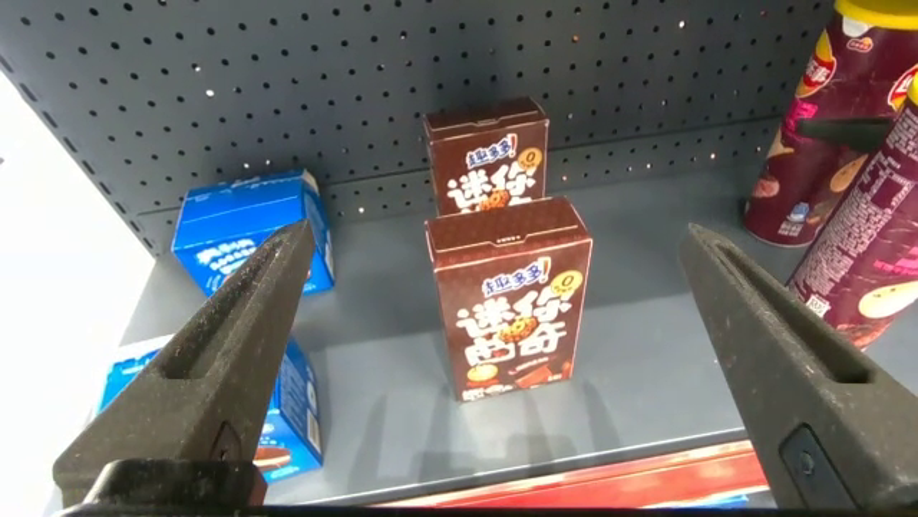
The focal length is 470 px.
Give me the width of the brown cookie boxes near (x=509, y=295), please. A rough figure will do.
About 10 centimetres
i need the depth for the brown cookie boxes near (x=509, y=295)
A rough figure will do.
About 30 centimetres
